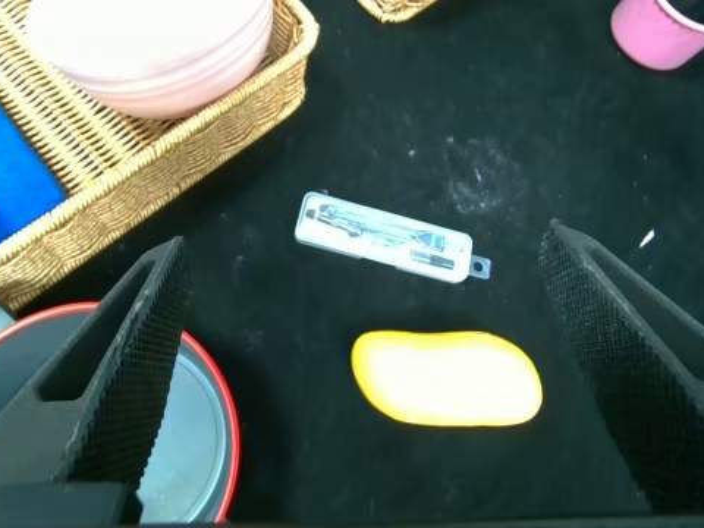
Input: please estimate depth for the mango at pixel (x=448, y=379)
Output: 28.2 centimetres
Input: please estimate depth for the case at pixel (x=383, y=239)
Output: 33.5 centimetres
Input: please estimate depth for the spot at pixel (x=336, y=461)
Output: 29.6 centimetres
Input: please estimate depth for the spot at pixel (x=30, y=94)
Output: 31.3 centimetres
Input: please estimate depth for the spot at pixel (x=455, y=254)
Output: 34.2 centimetres
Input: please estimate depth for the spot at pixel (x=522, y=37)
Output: 43.1 centimetres
